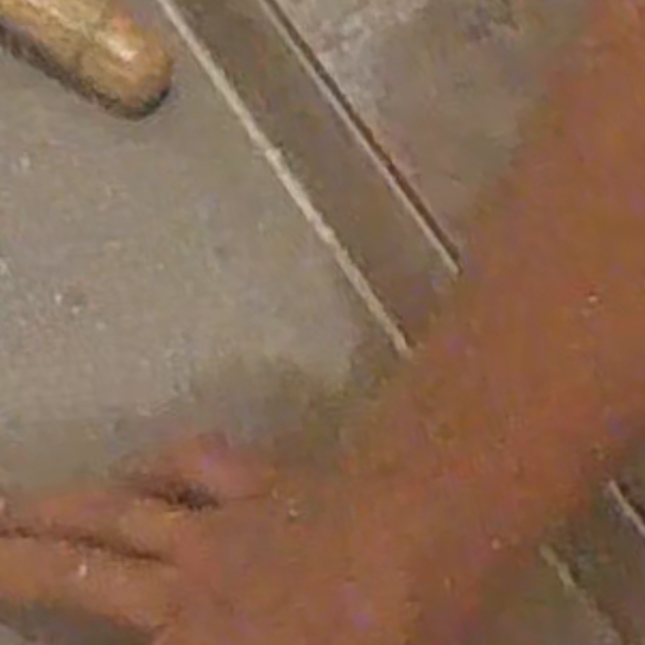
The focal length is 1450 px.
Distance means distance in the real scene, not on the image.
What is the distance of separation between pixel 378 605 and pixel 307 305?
132mm

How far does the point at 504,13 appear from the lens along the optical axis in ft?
1.735

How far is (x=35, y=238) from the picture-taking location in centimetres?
56.6

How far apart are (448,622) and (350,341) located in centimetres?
12.1

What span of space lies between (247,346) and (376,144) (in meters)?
0.107

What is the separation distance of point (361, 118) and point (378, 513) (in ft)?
0.443

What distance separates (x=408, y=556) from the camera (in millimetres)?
488

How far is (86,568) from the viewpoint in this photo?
1.579 ft

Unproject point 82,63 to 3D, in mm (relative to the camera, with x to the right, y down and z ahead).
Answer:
(-97, -105, 575)

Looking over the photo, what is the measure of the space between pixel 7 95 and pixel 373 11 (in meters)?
0.164

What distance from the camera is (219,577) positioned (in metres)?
0.478

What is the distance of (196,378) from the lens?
556 millimetres

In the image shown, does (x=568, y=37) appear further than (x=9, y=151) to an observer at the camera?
No

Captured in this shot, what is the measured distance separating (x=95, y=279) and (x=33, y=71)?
9.7 cm

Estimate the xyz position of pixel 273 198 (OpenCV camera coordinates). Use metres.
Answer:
(-0.020, -0.051, 0.589)

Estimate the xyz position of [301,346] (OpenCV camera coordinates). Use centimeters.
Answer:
(-0.8, 0.9, 56.4)

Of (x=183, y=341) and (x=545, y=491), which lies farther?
(x=183, y=341)

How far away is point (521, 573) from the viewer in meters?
0.496

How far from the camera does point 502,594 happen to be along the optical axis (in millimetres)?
496

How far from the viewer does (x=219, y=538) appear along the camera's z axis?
47.9cm
